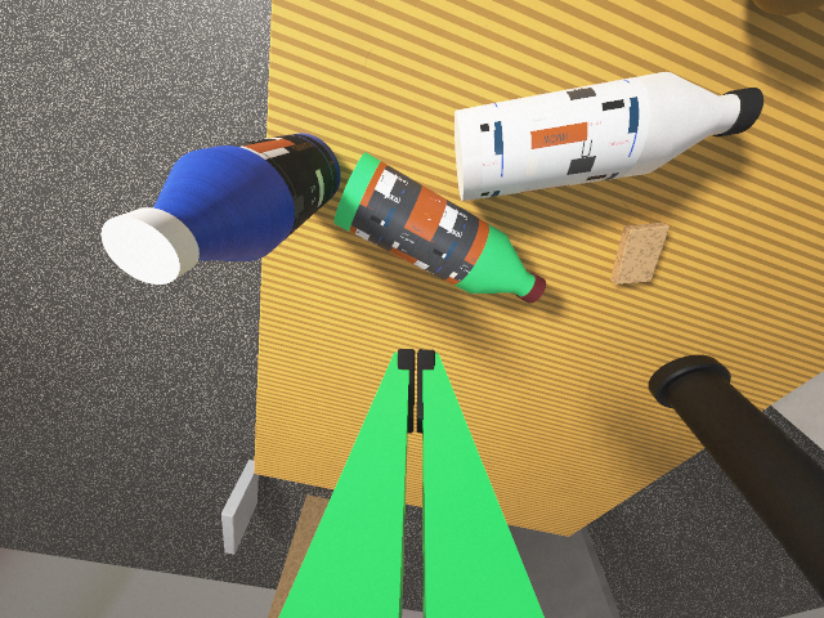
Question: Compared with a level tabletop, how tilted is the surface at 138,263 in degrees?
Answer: 0

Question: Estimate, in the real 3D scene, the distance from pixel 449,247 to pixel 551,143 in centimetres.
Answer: 10.5

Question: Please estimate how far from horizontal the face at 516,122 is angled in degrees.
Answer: 37

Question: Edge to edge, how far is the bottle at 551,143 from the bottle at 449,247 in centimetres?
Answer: 0.6

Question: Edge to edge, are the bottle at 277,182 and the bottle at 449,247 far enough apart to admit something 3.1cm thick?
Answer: No.

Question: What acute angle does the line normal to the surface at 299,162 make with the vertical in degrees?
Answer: 90

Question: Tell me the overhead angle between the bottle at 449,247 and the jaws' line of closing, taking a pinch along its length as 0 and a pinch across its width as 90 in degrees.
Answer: 28

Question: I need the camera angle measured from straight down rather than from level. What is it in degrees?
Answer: 33

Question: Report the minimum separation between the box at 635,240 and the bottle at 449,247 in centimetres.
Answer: 8.8

